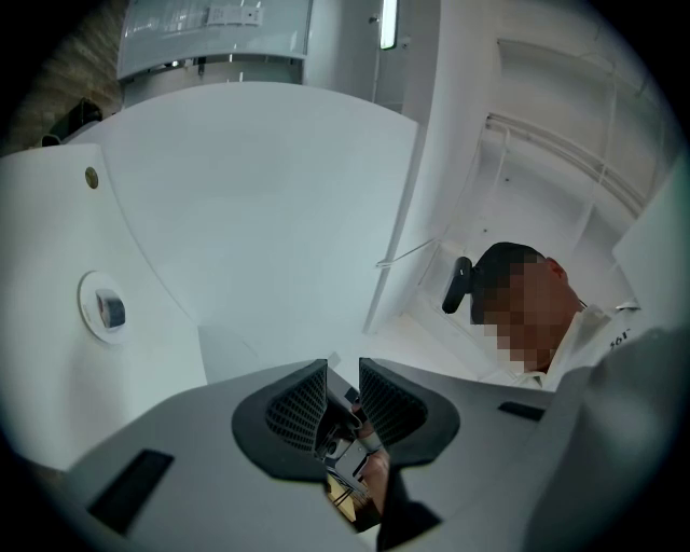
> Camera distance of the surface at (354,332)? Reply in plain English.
1.96 meters or so.
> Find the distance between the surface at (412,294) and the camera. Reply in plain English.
2.43 meters.
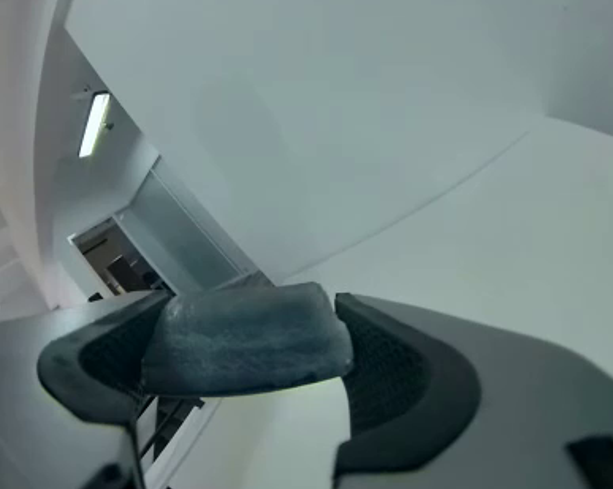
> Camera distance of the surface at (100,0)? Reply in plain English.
0.33 meters or so.
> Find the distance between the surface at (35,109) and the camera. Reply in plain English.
0.63 meters.
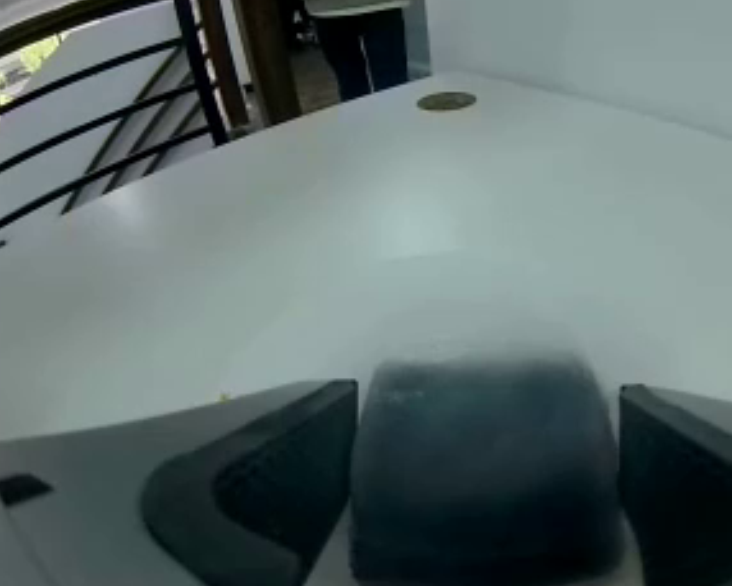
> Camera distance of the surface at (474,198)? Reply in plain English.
0.21 meters or so.
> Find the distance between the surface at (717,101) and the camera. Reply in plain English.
0.18 meters.
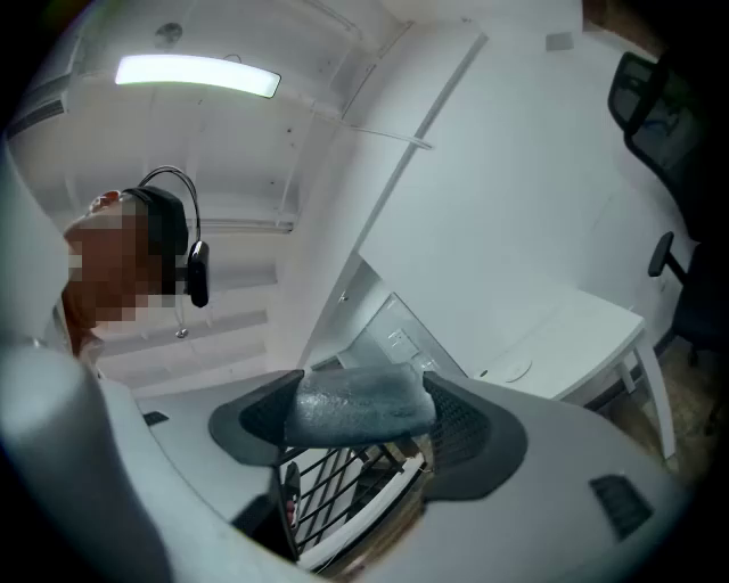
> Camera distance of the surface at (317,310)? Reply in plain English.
2.25 meters or so.
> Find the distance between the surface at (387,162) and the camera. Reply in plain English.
1.17 meters.
